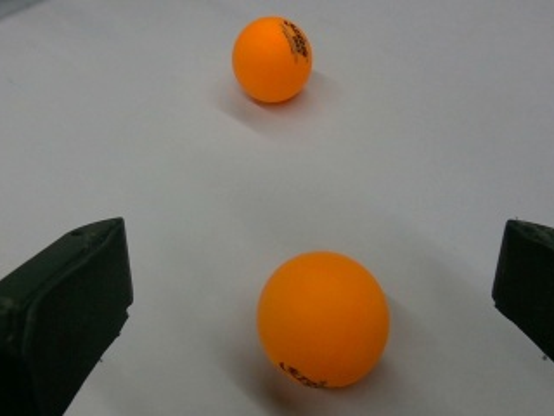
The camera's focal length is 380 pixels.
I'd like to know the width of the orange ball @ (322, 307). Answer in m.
0.037 m
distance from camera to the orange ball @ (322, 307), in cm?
9.9 cm
